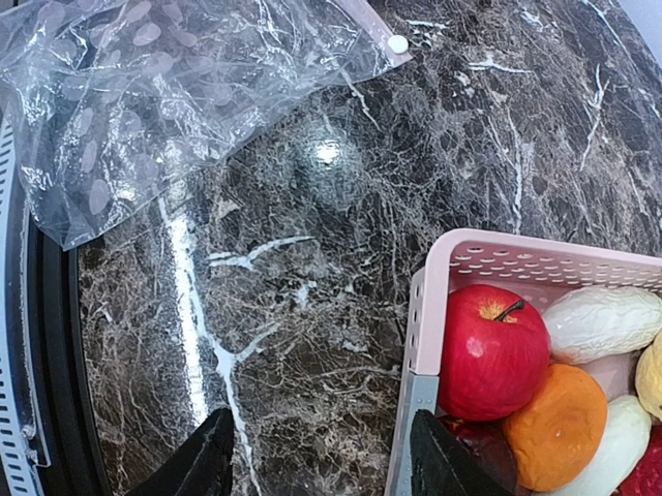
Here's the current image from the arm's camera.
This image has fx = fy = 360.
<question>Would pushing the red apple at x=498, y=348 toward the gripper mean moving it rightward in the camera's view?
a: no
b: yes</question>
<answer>a</answer>
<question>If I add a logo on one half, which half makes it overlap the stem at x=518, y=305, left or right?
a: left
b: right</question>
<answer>b</answer>
